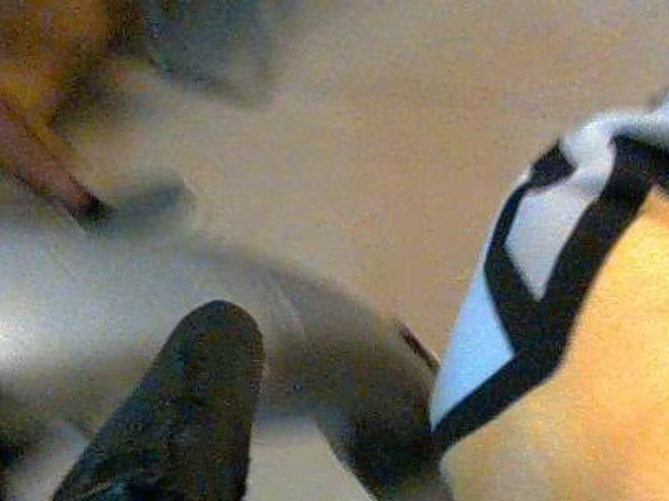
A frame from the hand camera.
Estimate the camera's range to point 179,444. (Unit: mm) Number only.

67

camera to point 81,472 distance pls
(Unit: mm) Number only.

66

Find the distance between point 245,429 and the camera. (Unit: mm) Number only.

80

